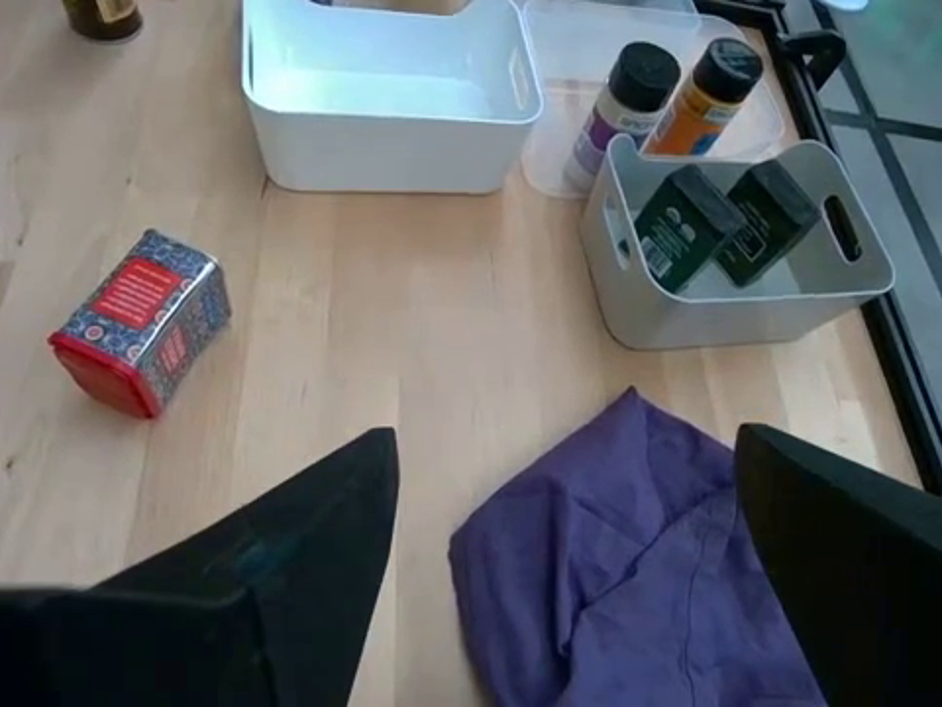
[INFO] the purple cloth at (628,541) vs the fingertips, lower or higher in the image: Lower.
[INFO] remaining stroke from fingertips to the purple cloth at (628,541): 8.4 inches.
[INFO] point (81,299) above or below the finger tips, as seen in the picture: Above.
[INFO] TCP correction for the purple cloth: Right: 2.6 inches / down: 7.1 inches.
